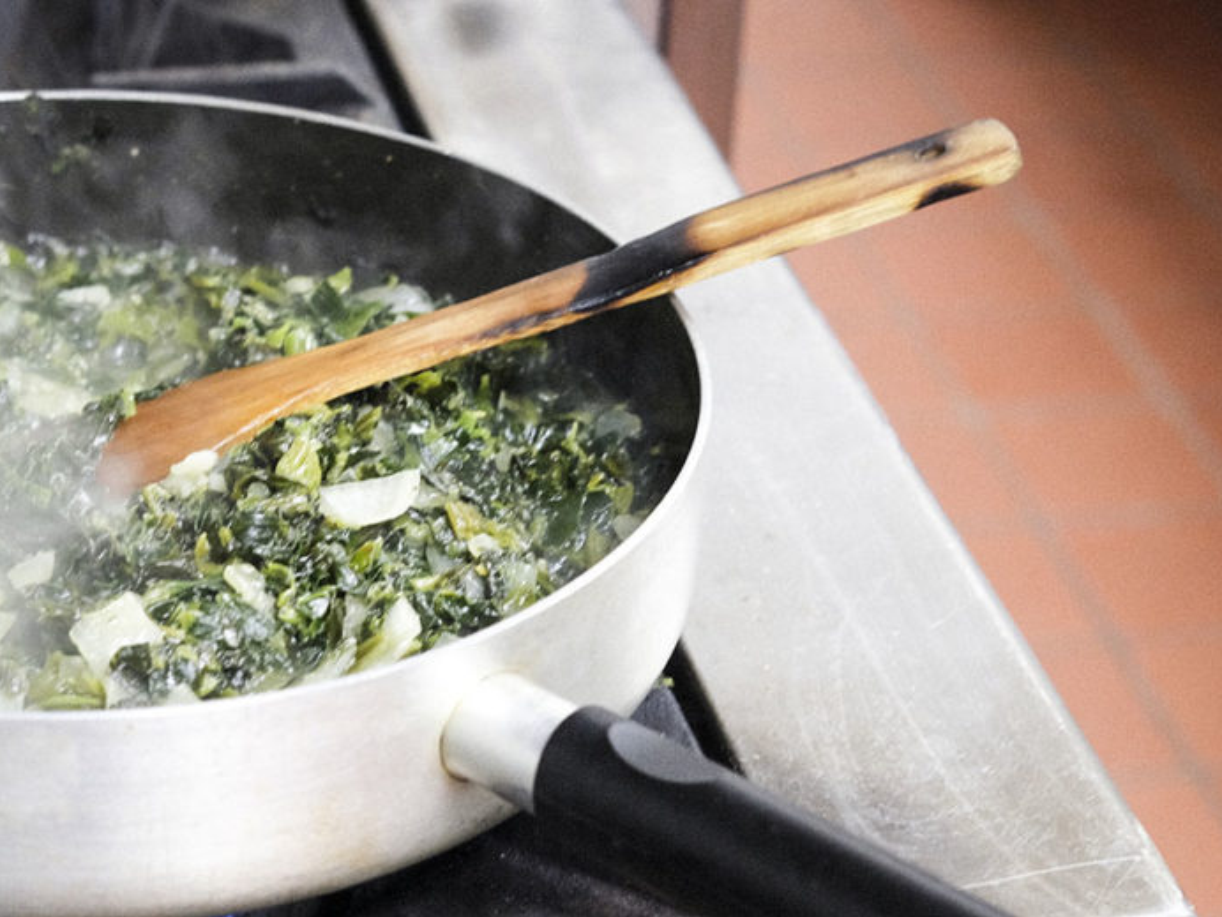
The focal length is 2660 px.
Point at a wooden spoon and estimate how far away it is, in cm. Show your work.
Location: (560, 294)
Endpoints: (98, 467), (1016, 142)
Size in the image = √((1016 - 98)² + (467 - 142)²) = 974 px
Actual size ≈ 22.7 cm
Depth = focal length × actual size / size in the image = 2660 × 22.7 / 974 = 62.0 cm
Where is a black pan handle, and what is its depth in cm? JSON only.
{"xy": [790, 884], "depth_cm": 48.6}
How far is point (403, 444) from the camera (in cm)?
67.3
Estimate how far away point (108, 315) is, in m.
0.74
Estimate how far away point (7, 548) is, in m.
0.64
